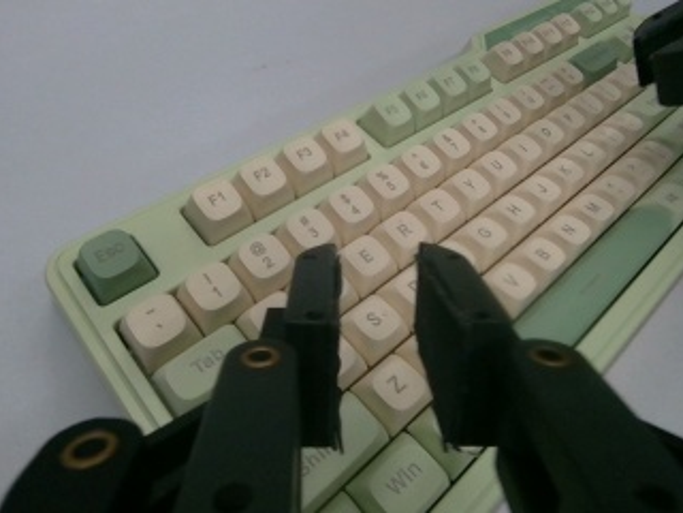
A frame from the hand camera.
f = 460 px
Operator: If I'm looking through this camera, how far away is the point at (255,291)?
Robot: ~5.7 inches.
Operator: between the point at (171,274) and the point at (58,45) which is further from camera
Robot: The point at (58,45).
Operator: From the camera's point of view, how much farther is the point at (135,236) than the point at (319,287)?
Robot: ~2.6 inches.
